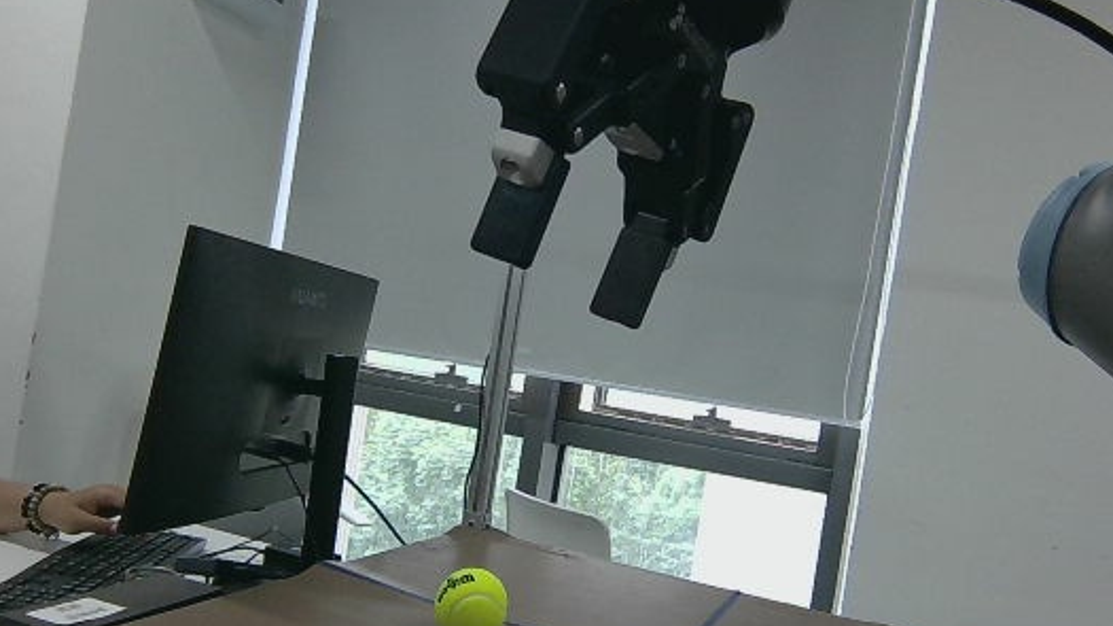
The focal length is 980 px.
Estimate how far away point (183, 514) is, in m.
1.046
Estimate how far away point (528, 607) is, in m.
1.049
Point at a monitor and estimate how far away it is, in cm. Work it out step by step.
Pixel: (246, 425)
Edges: (231, 515), (290, 254)
Size in pixels = √((290 − 231)² + (515 − 254)²) = 268 px
Real size ≈ 31.3 cm
Depth = focal length × real size / size in pixels = 980 × 31.3 / 268 = 114.5 cm
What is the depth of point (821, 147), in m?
2.432
